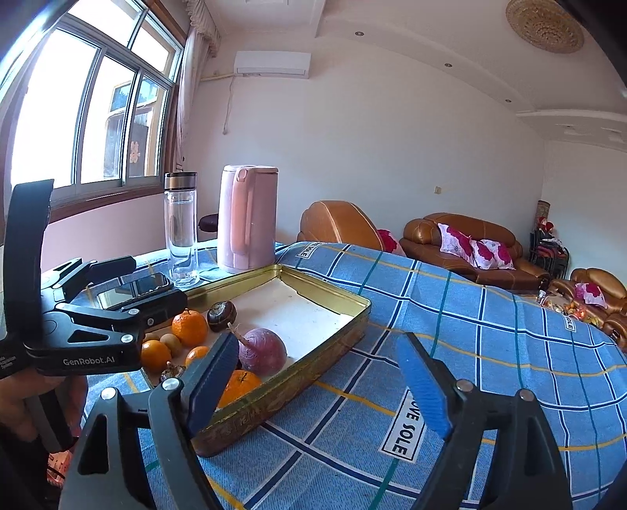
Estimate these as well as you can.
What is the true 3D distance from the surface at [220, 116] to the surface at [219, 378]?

2.76 m

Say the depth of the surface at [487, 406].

0.06 m

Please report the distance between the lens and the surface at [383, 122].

2.26 m

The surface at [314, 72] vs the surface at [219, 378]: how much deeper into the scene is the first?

1.87 m

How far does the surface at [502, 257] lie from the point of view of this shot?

2.25 m

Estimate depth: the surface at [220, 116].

2.04 m

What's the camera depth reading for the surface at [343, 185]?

2.49 m

